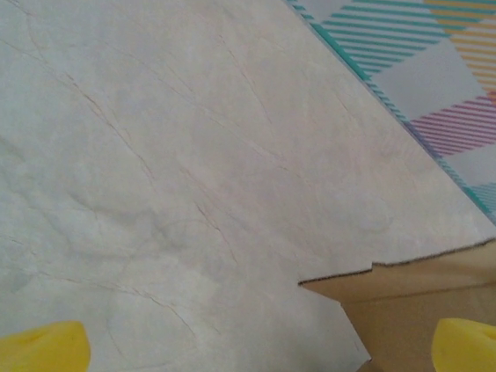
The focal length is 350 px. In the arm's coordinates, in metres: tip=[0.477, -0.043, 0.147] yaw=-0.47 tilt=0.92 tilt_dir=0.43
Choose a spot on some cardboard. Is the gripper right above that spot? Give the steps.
Cardboard: at (489, 283)
Where the gripper would land: (113, 312)
Offset right in the picture ≈ 0.119 m
Offset up in the picture ≈ 0.015 m
Picture right, in the arm's axes = (cos(yaw), sin(yaw)) = (cos(-0.47), sin(-0.47)) = (0.892, -0.453)
Picture up, in the arm's axes = (-sin(yaw), cos(yaw)) = (0.453, 0.892)
Move = offset right × picture right + offset up × picture up = 0.119 × (0.892, -0.453) + 0.015 × (0.453, 0.892) = (0.113, -0.041) m
New position = tip + move = (0.477, -0.043) + (0.113, -0.041) = (0.590, -0.084) m
Distance to move = √(0.113² + (-0.041)²) = 0.120 m
Lined up (within 0.02 m)? 0.120 ≥ 0.02, so no
